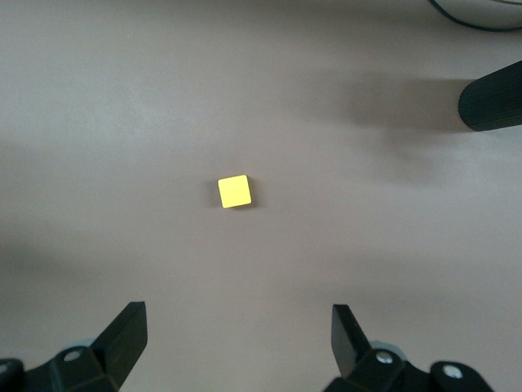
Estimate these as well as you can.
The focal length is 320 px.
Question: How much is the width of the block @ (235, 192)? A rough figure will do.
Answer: 5 cm

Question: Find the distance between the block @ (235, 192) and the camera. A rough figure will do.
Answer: 55 cm

